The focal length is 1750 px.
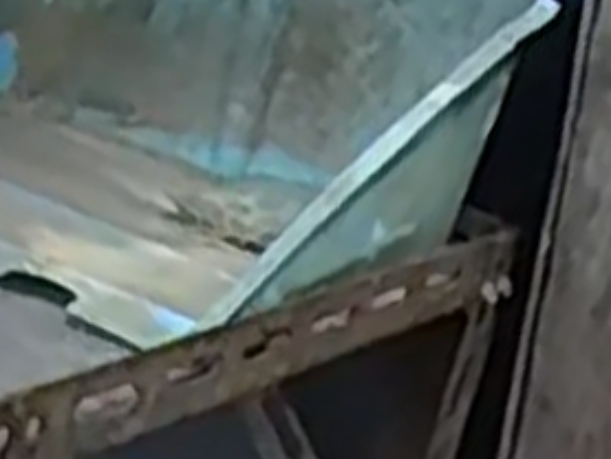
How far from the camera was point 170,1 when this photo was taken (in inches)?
35.37

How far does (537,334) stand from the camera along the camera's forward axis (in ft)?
2.62

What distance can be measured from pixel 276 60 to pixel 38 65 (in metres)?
0.14

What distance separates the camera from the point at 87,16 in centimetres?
93.0

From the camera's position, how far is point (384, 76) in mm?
840

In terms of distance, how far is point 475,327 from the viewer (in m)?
0.81

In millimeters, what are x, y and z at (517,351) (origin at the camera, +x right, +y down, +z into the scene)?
(97, 57, 811)

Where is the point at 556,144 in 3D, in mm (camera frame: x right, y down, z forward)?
(111, -37, 784)

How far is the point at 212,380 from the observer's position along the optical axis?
0.60 m

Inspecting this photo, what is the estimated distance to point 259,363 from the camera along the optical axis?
0.63 m

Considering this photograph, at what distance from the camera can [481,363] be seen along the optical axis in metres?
0.82

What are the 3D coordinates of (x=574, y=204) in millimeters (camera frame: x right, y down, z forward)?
(118, -11, 776)

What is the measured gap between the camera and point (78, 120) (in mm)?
918
